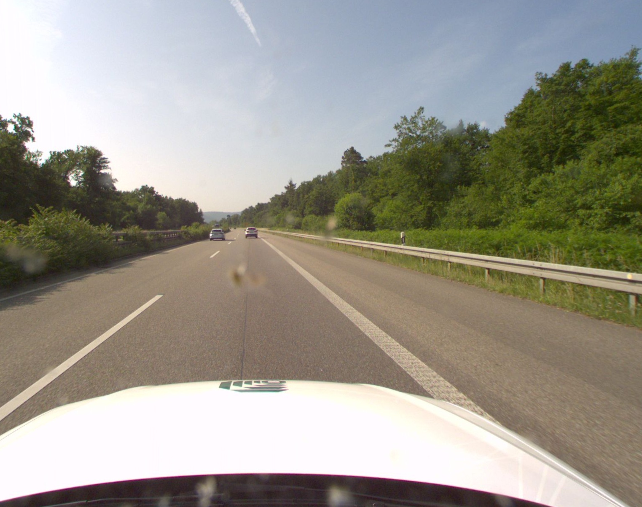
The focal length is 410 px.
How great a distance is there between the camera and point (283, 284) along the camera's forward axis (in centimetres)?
1112

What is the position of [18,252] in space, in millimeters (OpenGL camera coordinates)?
(-8642, -6, -10327)

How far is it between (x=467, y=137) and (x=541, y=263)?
7898cm

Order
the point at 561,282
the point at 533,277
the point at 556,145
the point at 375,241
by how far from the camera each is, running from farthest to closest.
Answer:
1. the point at 556,145
2. the point at 375,241
3. the point at 533,277
4. the point at 561,282

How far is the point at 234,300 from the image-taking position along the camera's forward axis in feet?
28.1

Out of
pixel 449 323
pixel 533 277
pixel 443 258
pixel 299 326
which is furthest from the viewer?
pixel 443 258

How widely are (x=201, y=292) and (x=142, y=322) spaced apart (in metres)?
3.10

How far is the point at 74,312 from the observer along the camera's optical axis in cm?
710

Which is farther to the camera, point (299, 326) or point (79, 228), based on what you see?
point (79, 228)

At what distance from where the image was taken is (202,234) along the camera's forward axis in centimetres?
5521

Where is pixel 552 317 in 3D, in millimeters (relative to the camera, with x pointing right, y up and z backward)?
(3684, -1001, -7659)

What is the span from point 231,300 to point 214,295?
2.29ft

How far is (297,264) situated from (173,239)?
79.4ft

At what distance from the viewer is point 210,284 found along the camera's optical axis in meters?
10.9

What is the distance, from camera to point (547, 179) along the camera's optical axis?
32.1 metres

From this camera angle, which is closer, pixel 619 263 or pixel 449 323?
pixel 449 323

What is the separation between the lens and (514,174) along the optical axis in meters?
34.6

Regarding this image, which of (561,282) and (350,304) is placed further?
(561,282)

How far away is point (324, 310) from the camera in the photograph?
770 cm

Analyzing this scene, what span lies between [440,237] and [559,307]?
367 inches

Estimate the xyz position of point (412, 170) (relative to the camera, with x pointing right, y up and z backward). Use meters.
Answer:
(9.08, 8.70, -44.97)

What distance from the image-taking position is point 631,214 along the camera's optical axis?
86.7 ft

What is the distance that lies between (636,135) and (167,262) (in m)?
33.1
